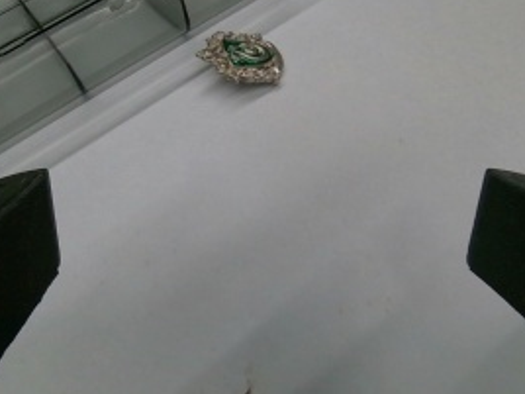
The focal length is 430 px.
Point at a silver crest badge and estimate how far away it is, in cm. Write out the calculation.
Position in the image: (247, 59)
Edges: (200, 57), (281, 57)
Apparent size = 281 - 200 = 81 px
True size ~ 3.7 cm
Depth = focal length * true size / apparent size = 430 * 3.7 / 81 = 19.6 cm
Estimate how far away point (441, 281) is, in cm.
13.7
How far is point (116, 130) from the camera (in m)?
0.191
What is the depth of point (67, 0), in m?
0.222
